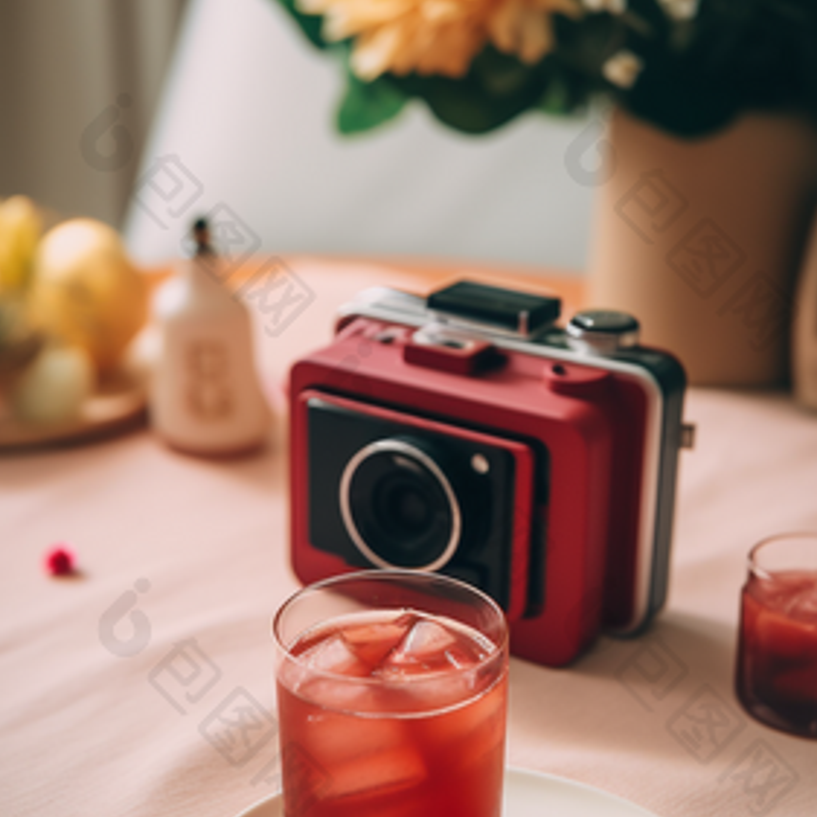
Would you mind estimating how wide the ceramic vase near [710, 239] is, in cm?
I'd put it at 14.3 cm.
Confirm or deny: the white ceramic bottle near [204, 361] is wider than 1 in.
Yes.
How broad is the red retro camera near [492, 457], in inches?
Around 4.8 in, I'd say.
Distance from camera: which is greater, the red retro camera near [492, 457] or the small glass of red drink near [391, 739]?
The red retro camera is more distant.
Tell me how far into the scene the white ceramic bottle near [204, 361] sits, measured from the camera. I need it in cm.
I'd estimate 97.3 cm.
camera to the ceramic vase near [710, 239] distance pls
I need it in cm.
I'd estimate 103.5 cm.
